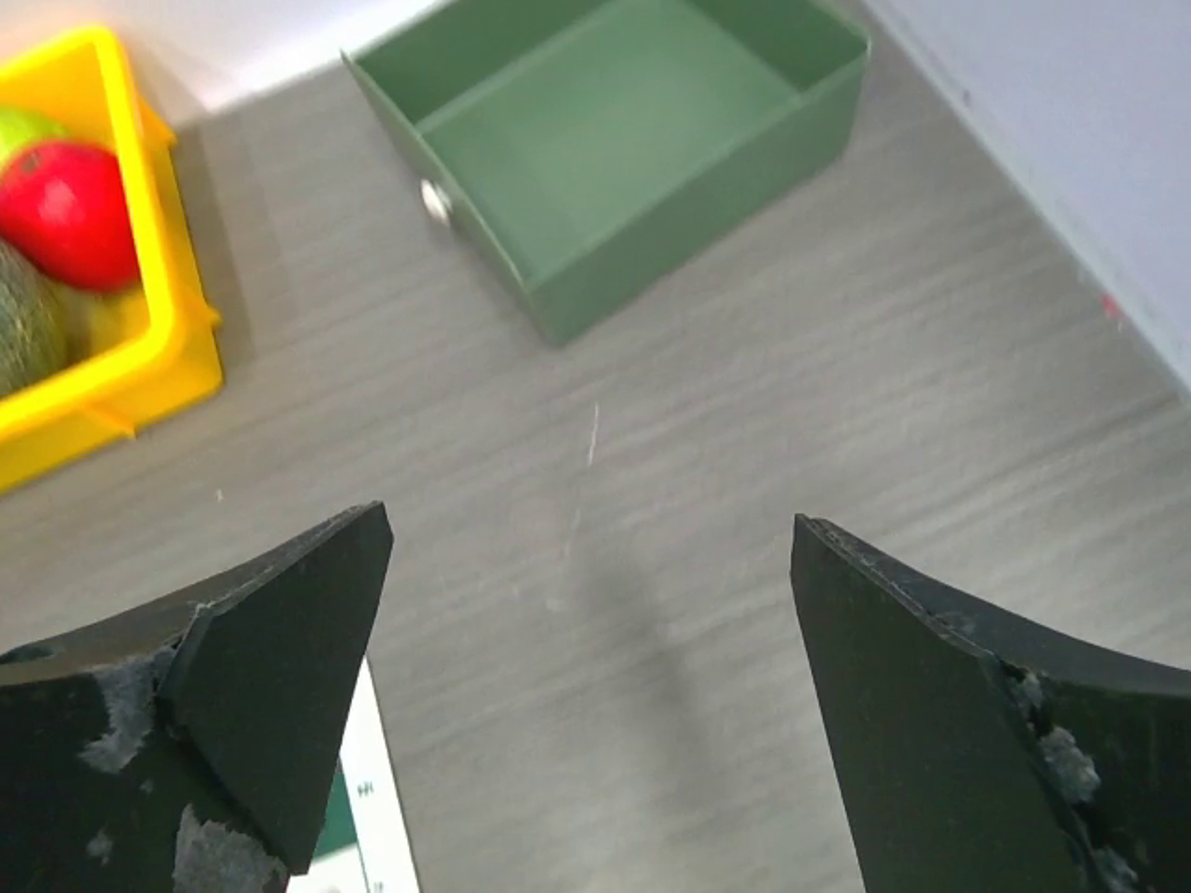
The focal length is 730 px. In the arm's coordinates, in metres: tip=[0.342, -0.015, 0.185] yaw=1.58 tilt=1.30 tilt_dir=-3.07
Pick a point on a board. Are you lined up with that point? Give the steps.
Board: pixel (382, 819)
Going straight down, the gripper lands at: (671, 652)
Gap right in the image ≈ -0.120 m
Gap up in the image ≈ -0.065 m
Image right, in the arm's axes = (cos(yaw), sin(yaw)) = (cos(1.58), sin(1.58)) = (-0.009, 1.000)
Image up, in the arm's axes = (-sin(yaw), cos(yaw)) = (-1.000, -0.009)
Move = gap right × image right + gap up × image up = -0.120 × (-0.009, 1.000) + (-0.065) × (-1.000, -0.009) = (0.066, -0.119) m
Goal = tip + move = (0.342, -0.015) + (0.066, -0.119) = (0.408, -0.134) m
Length of the move = √(0.066² + (-0.119)²) = 0.136 m
Lined up (within 0.02 m)? 0.136 ≥ 0.02, so no
